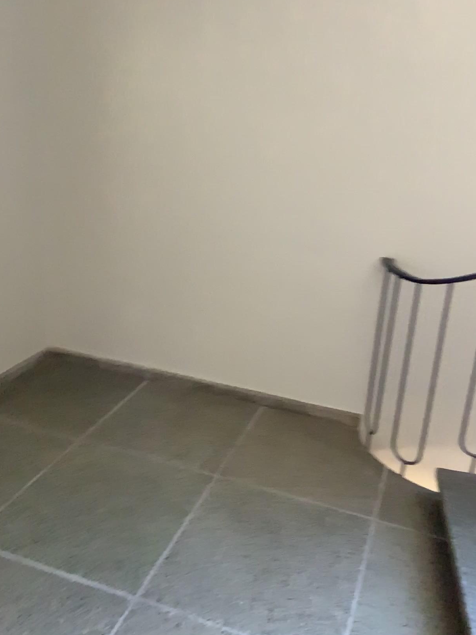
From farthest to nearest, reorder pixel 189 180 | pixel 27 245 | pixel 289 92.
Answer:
1. pixel 27 245
2. pixel 189 180
3. pixel 289 92

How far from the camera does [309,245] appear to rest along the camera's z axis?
2999 millimetres

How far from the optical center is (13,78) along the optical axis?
2990mm

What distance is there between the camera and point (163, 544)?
2302 mm

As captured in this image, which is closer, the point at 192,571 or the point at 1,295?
the point at 192,571

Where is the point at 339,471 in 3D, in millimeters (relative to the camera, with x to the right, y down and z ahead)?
(454, 689, 2810)

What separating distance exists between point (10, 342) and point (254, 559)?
184 cm

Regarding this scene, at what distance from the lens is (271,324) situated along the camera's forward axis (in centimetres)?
320

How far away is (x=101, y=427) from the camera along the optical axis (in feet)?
9.88

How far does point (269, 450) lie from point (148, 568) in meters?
0.91

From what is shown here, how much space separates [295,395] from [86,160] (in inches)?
64.7

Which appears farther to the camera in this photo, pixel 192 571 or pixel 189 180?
pixel 189 180

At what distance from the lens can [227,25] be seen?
2788 mm

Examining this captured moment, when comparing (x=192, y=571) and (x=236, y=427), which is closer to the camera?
(x=192, y=571)

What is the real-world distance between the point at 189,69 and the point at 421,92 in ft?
3.54

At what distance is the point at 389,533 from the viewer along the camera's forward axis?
2.44m

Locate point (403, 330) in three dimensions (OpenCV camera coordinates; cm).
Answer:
(79, 6, 297)

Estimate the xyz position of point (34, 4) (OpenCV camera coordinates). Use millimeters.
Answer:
(-997, -1529, 3014)

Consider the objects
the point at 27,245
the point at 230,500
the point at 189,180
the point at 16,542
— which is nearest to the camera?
the point at 16,542

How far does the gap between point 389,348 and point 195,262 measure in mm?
1068

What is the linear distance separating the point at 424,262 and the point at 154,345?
1513 millimetres

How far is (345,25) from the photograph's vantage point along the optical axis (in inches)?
103

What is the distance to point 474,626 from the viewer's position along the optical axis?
190cm
